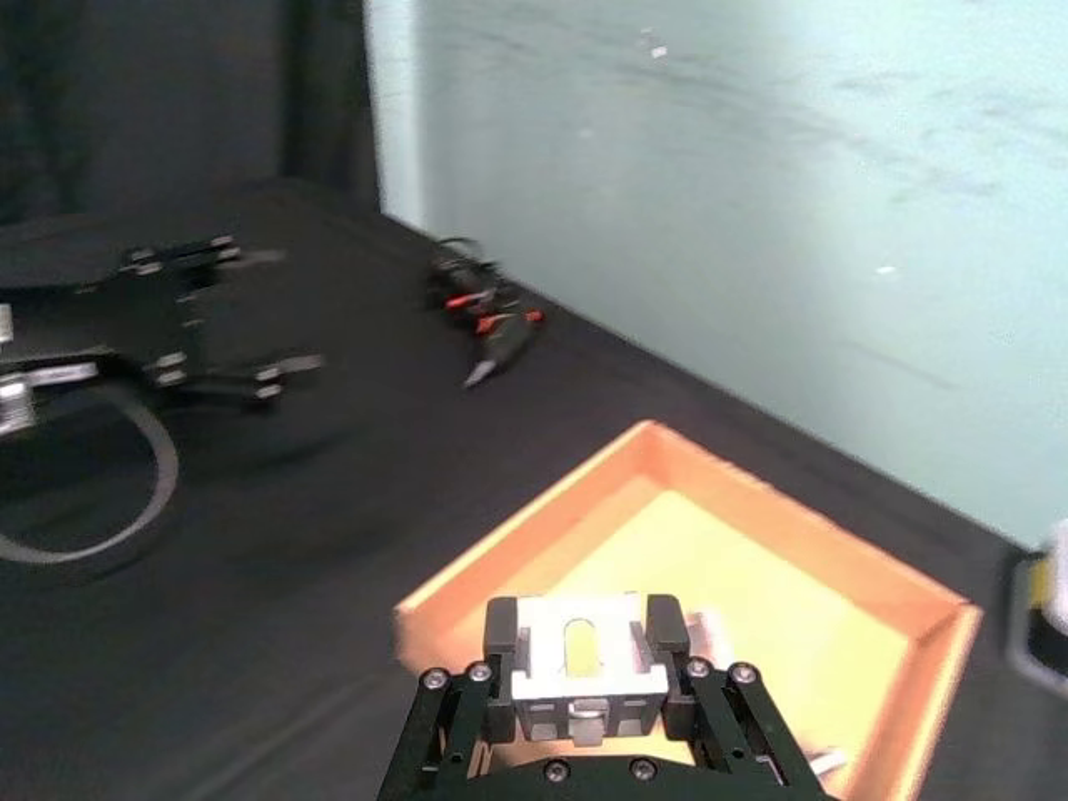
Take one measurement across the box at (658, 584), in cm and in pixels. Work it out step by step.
Real size ≈ 22.4 cm
Edges: (491, 534), (960, 674)
Size in pixels = √((960 - 491)² + (674 - 534)²) = 489 px
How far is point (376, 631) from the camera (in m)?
0.321
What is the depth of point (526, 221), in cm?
97.2
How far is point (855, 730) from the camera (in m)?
0.308
